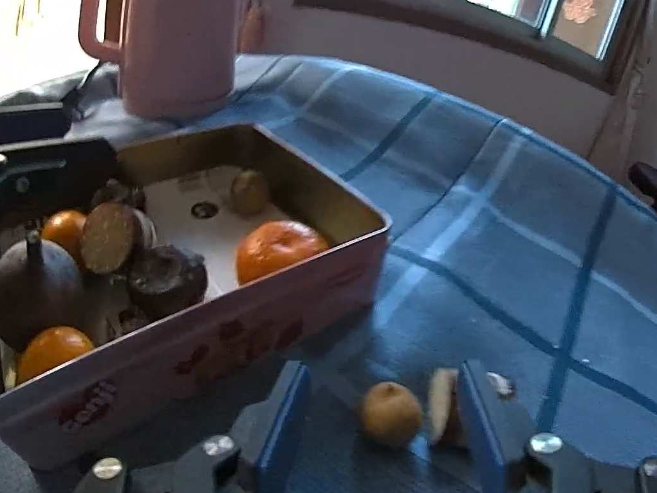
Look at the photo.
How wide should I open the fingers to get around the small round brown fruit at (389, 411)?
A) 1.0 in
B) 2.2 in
A
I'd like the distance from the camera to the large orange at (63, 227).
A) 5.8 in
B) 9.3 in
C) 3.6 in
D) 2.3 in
A
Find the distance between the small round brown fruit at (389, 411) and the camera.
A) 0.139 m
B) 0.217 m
A
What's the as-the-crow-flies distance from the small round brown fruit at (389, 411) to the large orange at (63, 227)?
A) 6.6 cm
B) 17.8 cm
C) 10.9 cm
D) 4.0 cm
B
